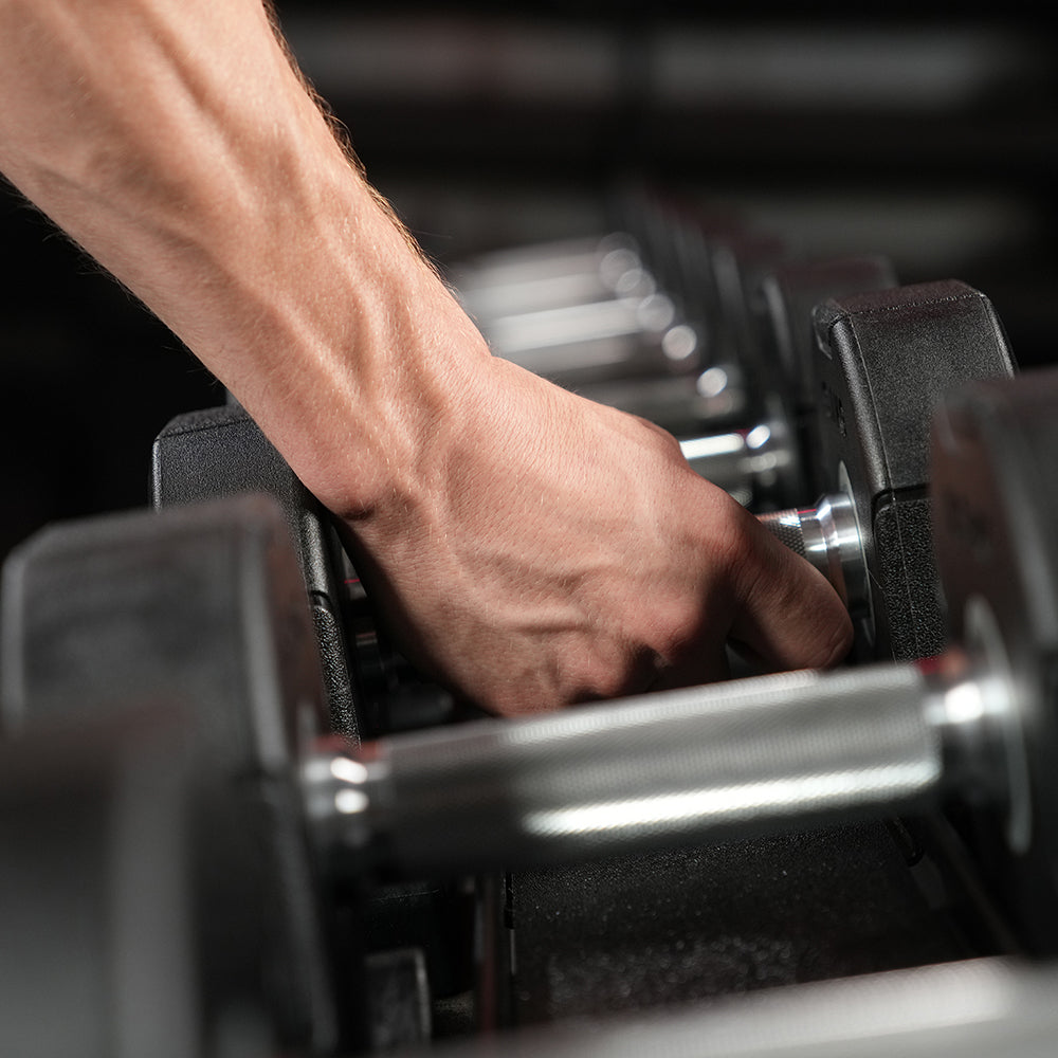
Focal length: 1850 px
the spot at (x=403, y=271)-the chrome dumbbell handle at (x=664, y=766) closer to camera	The chrome dumbbell handle at (x=664, y=766)
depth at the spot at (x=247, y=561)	34.9 centimetres
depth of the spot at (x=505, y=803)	35.7 centimetres
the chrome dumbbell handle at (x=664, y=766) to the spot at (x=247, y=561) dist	8.9 centimetres
